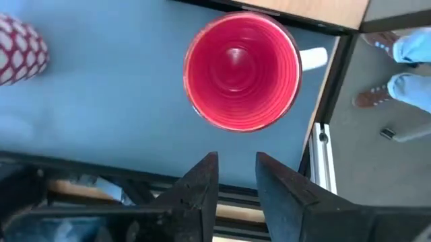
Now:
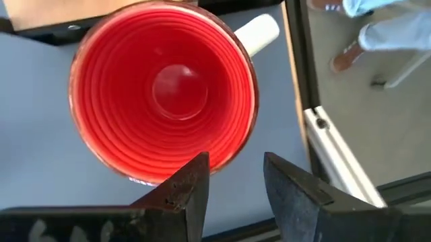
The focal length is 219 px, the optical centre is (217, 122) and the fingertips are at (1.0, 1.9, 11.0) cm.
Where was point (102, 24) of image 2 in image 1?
[230, 17]
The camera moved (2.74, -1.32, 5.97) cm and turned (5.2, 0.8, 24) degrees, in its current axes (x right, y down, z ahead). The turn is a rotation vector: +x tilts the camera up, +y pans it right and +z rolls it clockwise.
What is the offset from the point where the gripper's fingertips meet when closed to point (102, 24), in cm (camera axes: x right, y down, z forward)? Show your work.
In image 1: (230, 17)
Lens distortion: small
Without the rotation = (230, 17) rotated by (-5.2, -0.8, -24) degrees = (188, 44)
Parallax in x = 188 - 102 = 86 px
Pixels from centre = 188 - 217 = -29 px
Depth = (focal length * move right - pixels from centre * move ahead) / parallax = (219 * 2.74 - (-29) * 5.97) / 86 = (600.06 - (-173.13)) / 86 = 773.19 / 86 = 9.0 cm
Right of the camera = (x - centre x) * depth / focal length = (102 - 217) * 9.0 / 219 = -4.7 cm
Down from the camera = (y - centre y) * depth / focal length = (24 - 122) * 9.0 / 219 = -4.0 cm
Offset = (right, down, depth) - fingertips = (-4.7, -4.0, 9.0) - (1.0, 1.9, 11.0) = (-5.7, -5.9, -2.0) cm
Between the fingers? no
